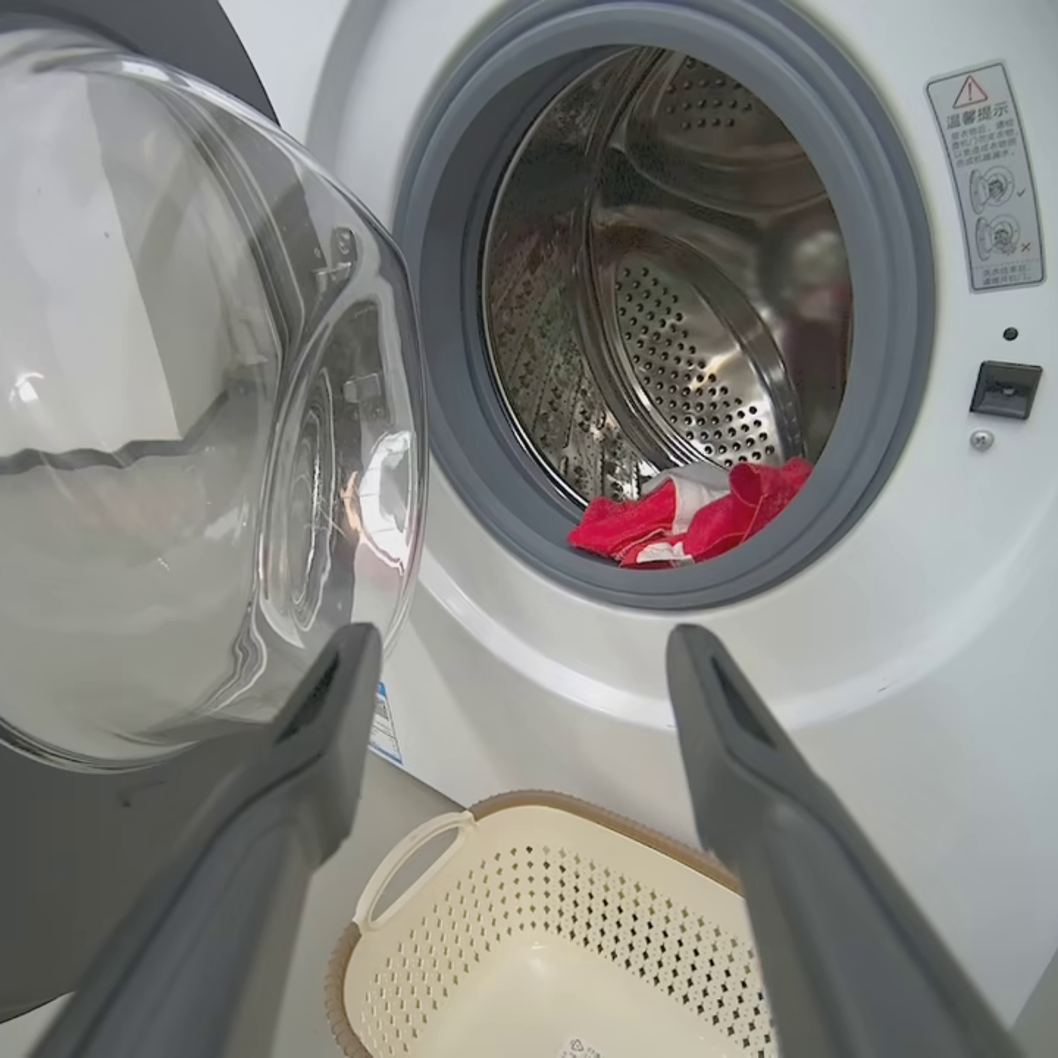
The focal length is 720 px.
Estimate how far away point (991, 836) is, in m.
0.363
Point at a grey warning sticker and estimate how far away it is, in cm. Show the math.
Position in the image: (983, 177)
Endpoints: (966, 72), (1015, 287)
Span in pixels = √((1015 − 966)² + (287 − 72)²) = 221 px
Physical span ≈ 8.3 cm
Depth = focal length × physical span / span in pixels = 720 × 8.3 / 221 = 27.0 cm
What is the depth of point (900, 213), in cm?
29.3
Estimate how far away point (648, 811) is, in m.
0.526
